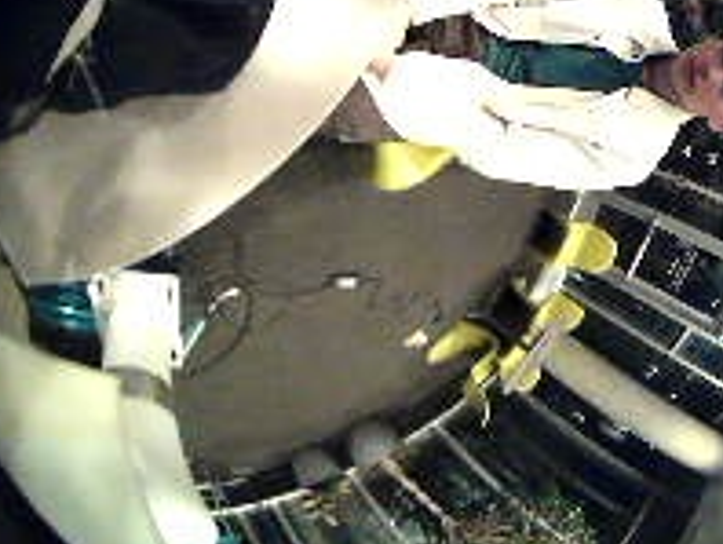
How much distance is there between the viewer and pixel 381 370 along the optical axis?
2.29m

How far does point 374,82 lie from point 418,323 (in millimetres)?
1914

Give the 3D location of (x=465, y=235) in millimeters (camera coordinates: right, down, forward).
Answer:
(720, -229, 1819)

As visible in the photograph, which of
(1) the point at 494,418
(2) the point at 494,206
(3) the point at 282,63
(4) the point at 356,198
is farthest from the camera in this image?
(1) the point at 494,418

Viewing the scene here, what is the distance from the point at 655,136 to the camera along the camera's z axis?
278 mm

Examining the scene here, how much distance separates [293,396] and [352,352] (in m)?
0.53

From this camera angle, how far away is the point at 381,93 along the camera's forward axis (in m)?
0.44

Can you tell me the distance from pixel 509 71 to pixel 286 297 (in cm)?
131.8

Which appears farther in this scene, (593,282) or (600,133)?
(593,282)

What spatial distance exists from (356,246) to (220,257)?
2.090 feet

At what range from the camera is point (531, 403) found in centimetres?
331.2

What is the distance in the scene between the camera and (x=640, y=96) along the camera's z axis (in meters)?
0.27

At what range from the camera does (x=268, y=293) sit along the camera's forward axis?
4.398 feet

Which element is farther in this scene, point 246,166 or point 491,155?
point 491,155

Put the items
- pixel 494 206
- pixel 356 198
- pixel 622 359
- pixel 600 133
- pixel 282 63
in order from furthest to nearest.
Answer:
1. pixel 622 359
2. pixel 494 206
3. pixel 356 198
4. pixel 600 133
5. pixel 282 63

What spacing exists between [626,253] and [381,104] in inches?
159.04

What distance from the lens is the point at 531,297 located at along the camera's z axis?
10.195ft

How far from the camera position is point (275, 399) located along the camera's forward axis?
1.89 meters

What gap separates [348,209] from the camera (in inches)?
49.75

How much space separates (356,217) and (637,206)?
3.14 meters

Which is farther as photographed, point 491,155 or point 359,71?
point 491,155

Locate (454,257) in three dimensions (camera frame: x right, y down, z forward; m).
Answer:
(0.654, -0.083, 1.895)

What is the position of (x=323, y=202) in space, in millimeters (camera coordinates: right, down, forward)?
(-173, -294, 1182)
